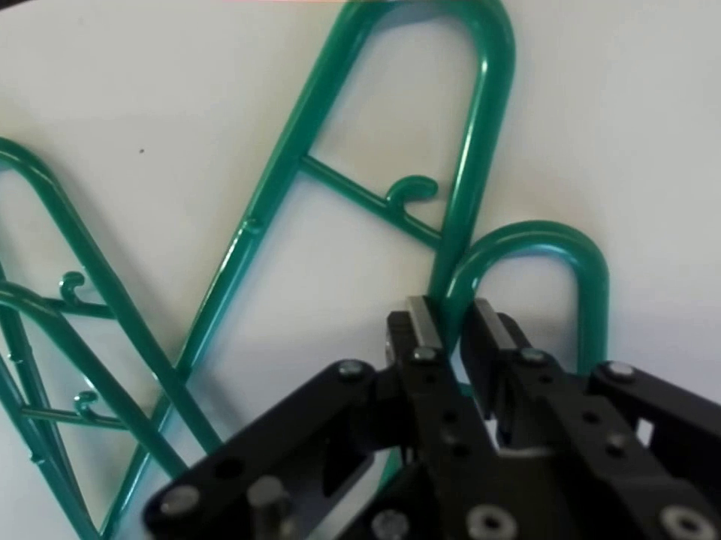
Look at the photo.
**quick check: point [342, 56] or point [330, 346] closer to cam?
A: point [330, 346] B: point [342, 56]**
B

**How far would I have to move to get from point [284, 415] to point [580, 216] in a straight line?
A: 9.7cm B: 5.0cm**
A

**Determine whether point [580, 216] is positioned at a distance of less than 29cm from the camera.
A: No B: Yes**
B

**Compute the depth of point [284, 415] in camera coordinates.
A: 99.9cm B: 10.5cm C: 22.3cm D: 47.1cm**
B

**how far is point [367, 442] from point [342, 56] in real life
A: 20.2cm B: 13.9cm C: 9.6cm D: 29.2cm**
C

